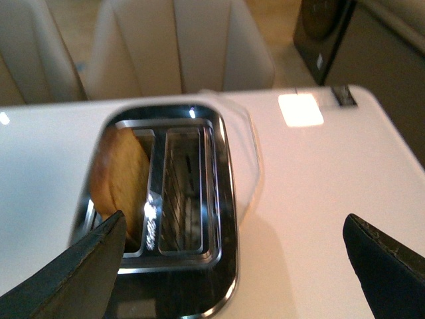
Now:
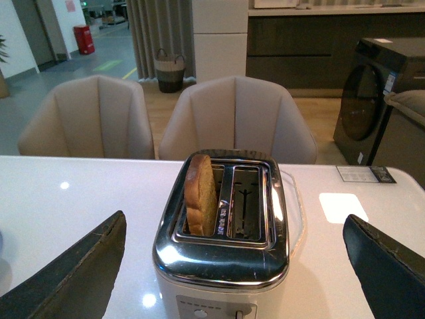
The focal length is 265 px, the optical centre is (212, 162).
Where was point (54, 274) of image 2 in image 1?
on the gripper
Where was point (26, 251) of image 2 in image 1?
out of view
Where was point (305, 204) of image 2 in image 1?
[262, 143]
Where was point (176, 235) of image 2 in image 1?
hidden
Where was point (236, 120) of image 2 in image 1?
[179, 37]
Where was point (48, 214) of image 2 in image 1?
out of view
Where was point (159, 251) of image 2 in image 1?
hidden
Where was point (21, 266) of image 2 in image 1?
out of view
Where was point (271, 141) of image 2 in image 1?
[223, 62]
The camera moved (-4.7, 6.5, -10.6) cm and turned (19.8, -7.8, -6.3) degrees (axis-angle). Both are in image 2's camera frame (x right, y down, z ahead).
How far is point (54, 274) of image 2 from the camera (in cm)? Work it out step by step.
In image 1: it moves with the camera, so can't triangulate
Estimated depth ≈ 6.8 cm
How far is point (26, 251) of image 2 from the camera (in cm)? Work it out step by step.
In image 1: out of view, so can't triangulate
Estimated depth ≈ 52.1 cm
